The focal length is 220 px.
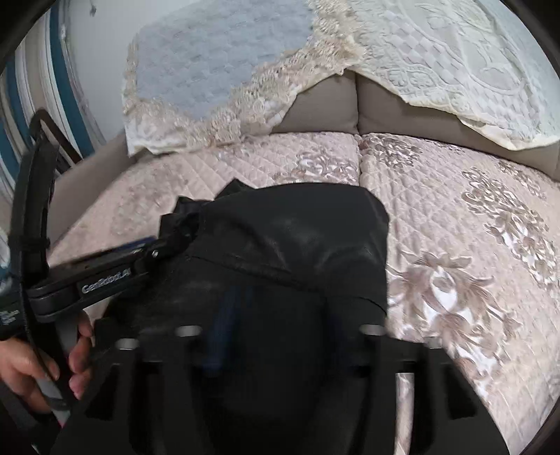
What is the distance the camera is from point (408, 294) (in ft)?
0.53

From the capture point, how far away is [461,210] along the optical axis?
208 millimetres

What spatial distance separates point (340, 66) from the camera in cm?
34.1

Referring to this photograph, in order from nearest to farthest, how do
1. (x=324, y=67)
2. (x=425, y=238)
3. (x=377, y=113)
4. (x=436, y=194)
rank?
(x=425, y=238), (x=436, y=194), (x=324, y=67), (x=377, y=113)

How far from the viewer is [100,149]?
1.658 ft

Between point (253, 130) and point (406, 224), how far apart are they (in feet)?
1.27

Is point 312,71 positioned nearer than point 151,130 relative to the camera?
Yes

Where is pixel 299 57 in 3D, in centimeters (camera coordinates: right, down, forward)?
(4.6, -37.9, 34.5)

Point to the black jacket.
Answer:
[291, 245]

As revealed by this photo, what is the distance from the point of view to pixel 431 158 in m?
0.31

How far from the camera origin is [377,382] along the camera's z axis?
0.05 m

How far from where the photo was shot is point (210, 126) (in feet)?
1.52

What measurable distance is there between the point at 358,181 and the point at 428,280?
20.0 cm

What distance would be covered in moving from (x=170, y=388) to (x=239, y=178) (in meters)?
0.33

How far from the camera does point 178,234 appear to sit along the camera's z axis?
179 mm

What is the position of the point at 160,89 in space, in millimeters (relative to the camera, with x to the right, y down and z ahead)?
(-344, -424, 455)

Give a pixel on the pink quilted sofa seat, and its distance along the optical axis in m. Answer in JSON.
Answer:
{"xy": [455, 195], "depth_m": 0.230}

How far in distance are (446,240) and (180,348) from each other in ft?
0.84

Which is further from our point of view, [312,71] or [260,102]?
[260,102]
